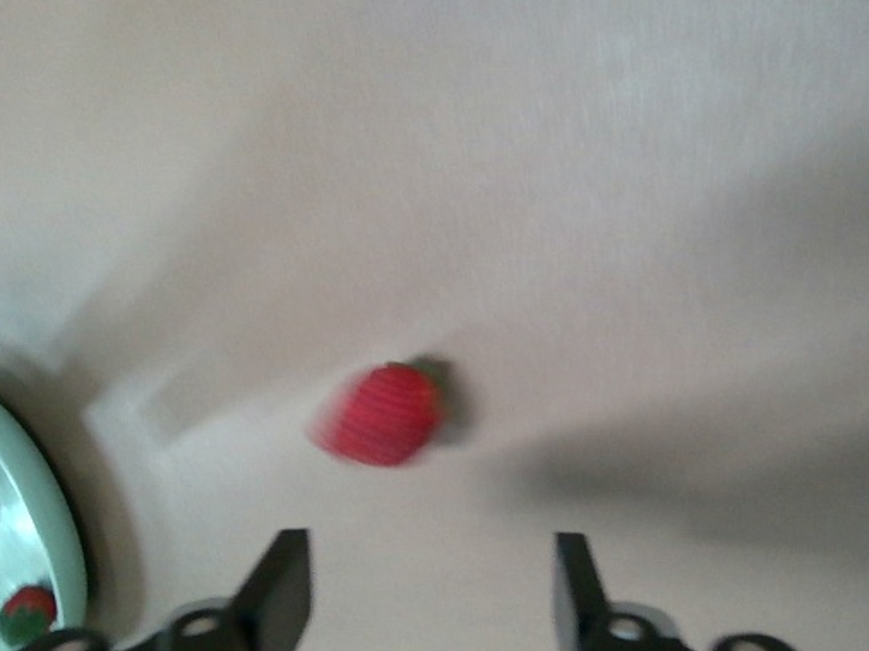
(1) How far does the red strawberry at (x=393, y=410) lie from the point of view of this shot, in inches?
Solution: 8.0 in.
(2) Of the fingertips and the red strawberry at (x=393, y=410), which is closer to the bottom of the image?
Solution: The fingertips.
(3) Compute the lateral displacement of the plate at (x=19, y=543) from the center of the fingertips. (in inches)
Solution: Left by 10.4 in.
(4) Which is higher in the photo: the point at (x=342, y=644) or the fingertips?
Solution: The fingertips.
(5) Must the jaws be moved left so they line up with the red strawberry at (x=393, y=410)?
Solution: Yes.
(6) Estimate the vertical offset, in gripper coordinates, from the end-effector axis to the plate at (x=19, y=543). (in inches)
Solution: Down by 3.9 in.
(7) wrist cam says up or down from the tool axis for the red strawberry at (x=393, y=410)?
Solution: Up.
